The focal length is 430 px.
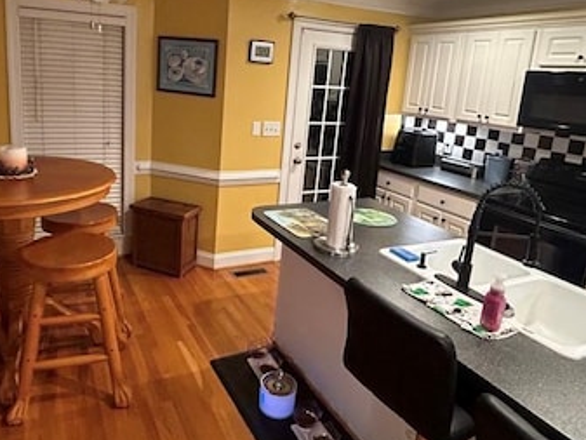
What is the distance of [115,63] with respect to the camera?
3131 mm

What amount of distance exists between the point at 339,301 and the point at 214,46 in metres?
2.10

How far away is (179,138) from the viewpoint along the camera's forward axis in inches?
133

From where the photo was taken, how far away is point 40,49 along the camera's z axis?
2.86 m

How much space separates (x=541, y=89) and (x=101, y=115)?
3.18 m

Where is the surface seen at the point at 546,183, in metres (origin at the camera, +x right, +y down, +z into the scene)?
(1.82, -0.31, 3.45)

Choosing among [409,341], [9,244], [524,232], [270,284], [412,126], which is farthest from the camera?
[412,126]

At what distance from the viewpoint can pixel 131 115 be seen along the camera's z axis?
3.28 metres

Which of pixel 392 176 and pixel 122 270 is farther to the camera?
pixel 392 176

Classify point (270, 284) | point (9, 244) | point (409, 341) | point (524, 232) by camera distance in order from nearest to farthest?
1. point (409, 341)
2. point (9, 244)
3. point (524, 232)
4. point (270, 284)

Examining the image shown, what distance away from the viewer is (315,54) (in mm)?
3508

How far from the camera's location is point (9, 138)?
2.90 metres

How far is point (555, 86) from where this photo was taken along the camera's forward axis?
2.99 metres

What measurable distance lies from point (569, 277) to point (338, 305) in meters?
1.54

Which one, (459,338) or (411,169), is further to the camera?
(411,169)

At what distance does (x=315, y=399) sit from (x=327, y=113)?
2.35 metres

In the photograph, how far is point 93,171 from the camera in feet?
7.42

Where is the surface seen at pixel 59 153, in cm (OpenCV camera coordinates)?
(-183, -53, 314)

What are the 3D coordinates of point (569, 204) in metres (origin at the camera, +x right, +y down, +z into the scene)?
(1.81, -0.15, 3.18)

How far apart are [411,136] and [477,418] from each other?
3345 mm

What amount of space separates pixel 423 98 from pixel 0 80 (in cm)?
344

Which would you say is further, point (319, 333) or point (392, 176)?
point (392, 176)

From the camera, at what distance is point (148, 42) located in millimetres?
3166
